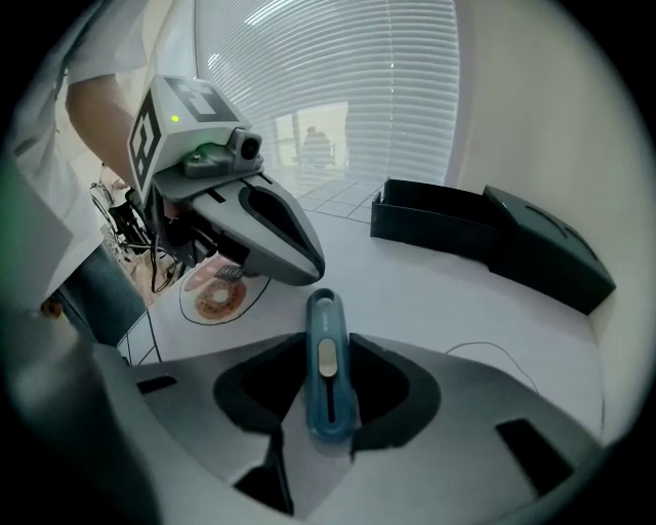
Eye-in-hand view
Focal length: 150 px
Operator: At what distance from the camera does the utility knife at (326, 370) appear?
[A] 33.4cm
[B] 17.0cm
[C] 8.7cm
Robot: C
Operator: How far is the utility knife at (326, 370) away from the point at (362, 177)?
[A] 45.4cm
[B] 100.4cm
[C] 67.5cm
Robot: A
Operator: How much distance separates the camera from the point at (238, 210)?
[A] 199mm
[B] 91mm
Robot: B
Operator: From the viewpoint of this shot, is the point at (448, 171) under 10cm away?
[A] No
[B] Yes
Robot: A
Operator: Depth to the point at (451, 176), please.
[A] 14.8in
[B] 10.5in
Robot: B
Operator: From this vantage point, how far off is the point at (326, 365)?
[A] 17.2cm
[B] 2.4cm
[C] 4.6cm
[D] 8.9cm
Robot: D
